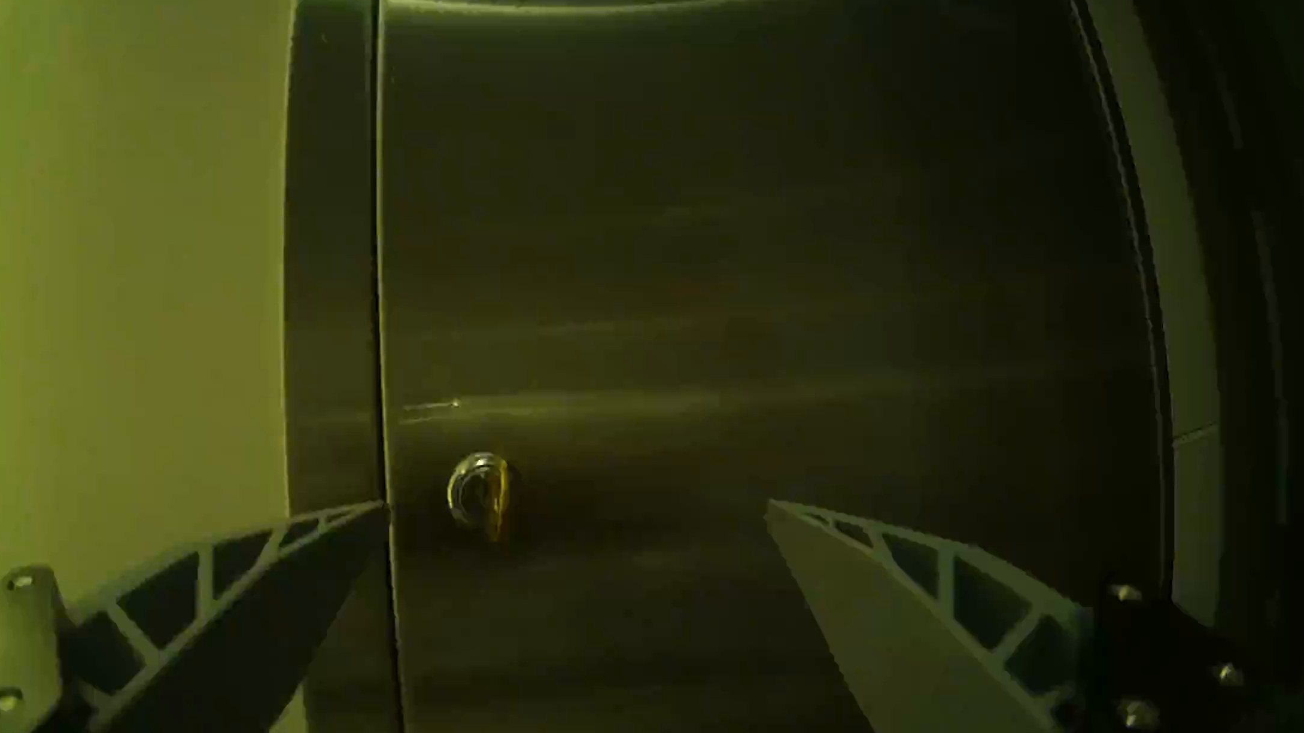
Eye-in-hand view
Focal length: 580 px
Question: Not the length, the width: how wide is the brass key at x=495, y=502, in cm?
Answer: About 1.8 cm, judging by the image.

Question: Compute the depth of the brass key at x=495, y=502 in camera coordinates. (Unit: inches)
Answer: About 6.4 in.

